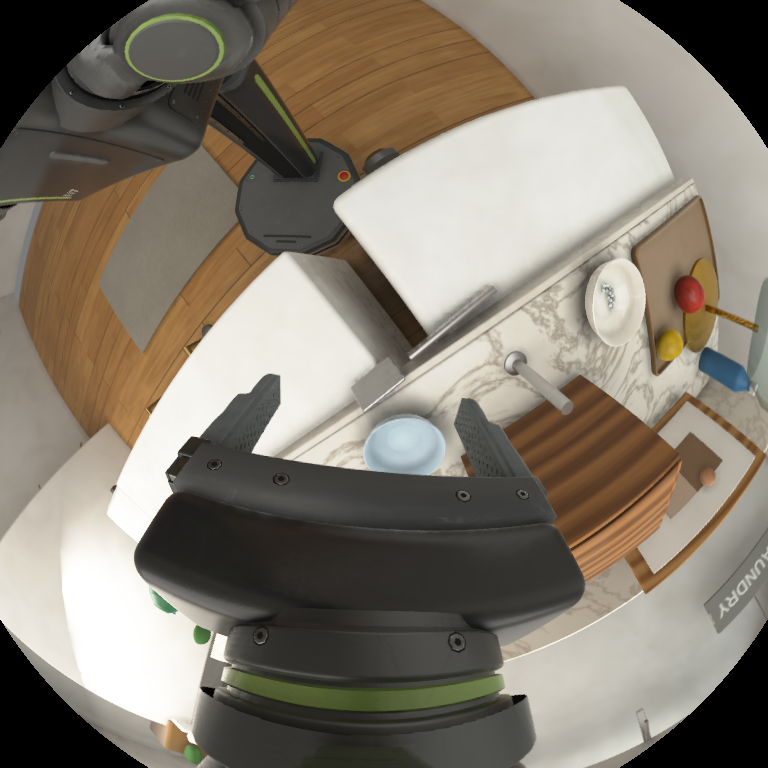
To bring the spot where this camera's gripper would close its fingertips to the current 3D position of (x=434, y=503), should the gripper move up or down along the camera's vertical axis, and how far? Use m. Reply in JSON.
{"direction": "down", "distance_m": 0.021}

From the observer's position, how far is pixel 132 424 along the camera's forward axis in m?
1.533

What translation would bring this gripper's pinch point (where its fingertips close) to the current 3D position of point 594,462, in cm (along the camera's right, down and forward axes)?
(31.3, 10.3, 13.5)

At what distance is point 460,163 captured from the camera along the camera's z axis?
0.332 m

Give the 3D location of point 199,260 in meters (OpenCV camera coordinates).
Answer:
(-0.966, -0.647, 1.090)

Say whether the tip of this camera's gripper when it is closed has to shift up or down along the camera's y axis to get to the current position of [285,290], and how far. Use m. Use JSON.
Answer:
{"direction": "up", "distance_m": 0.165}

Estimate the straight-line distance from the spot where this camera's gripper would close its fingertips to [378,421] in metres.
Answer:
0.314

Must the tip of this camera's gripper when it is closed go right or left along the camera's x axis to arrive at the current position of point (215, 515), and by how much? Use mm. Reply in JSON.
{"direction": "left", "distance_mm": 30}

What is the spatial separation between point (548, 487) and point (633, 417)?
0.179 m

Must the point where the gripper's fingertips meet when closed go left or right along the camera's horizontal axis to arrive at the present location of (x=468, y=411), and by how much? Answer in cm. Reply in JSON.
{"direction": "right", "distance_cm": 5.7}

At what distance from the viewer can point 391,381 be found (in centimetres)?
43.7

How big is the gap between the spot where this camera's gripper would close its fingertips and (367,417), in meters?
0.310

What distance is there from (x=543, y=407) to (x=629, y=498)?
0.249 metres

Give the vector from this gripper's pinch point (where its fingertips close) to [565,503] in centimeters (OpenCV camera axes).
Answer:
(25.7, 15.4, 12.6)

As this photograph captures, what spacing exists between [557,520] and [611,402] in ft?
0.724

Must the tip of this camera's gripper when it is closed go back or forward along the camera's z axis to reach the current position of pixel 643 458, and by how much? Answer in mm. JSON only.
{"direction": "forward", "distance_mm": 76}

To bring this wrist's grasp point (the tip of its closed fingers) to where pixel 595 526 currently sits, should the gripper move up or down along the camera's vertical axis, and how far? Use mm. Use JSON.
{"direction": "down", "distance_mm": 168}

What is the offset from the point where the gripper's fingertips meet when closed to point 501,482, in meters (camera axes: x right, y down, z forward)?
(0.046, 0.021, -0.087)

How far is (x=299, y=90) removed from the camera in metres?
0.737

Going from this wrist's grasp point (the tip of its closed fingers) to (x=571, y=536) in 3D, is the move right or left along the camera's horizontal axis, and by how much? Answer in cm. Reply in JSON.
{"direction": "right", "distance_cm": 24.6}
